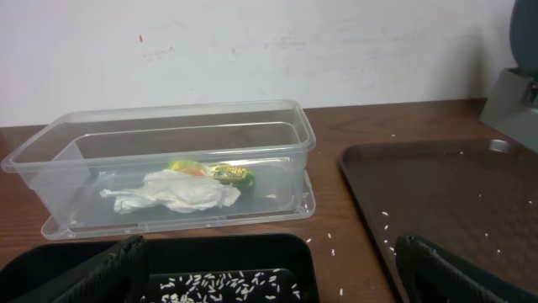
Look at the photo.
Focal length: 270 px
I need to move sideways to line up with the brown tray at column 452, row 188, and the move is 244 millimetres to the right.
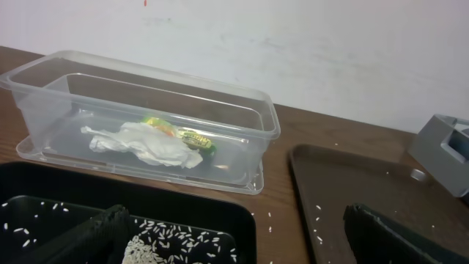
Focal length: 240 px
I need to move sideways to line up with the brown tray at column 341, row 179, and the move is 180 millimetres to the right.
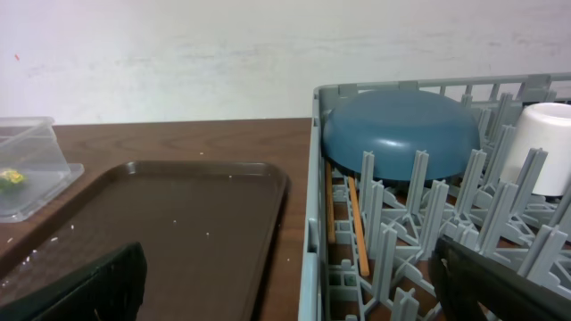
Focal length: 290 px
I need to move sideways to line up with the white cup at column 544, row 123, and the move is 266 millimetres to the right.
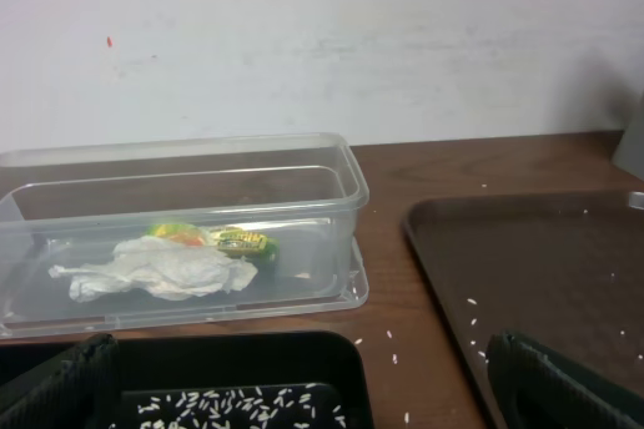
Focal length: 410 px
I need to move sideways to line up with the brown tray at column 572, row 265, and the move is 244 millimetres to the right.
